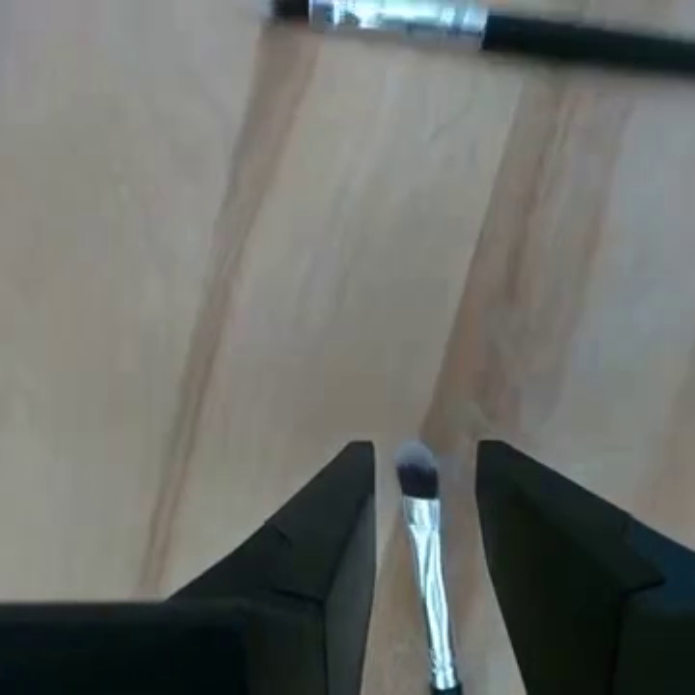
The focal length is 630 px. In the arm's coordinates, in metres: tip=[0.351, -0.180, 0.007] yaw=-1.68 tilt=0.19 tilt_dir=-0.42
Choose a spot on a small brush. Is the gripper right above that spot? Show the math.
Small brush: at (414, 460)
Spot straight below the gripper: (409, 441)
Error right in the image ≈ 0.000 m
Error up in the image ≈ -0.004 m
Image right, in the arm's axes = (cos(yaw), sin(yaw)) = (cos(-1.68), sin(-1.68)) = (-0.109, -0.994)
Image up, in the arm's axes = (-sin(yaw), cos(yaw)) = (0.994, -0.109)
Move = error right · image right + error up · image up = 0.000 · (-0.109, -0.994) + (-0.004) · (0.994, -0.109) = (-0.004, 0.000) m
New position = tip + move = (0.351, -0.180) + (-0.004, 0.000) = (0.347, -0.180) m
Length of the move = √((-0.004)² + 0.000²) = 0.004 m
Lined up (within 0.02 m)? 0.004 < 0.02, so yes
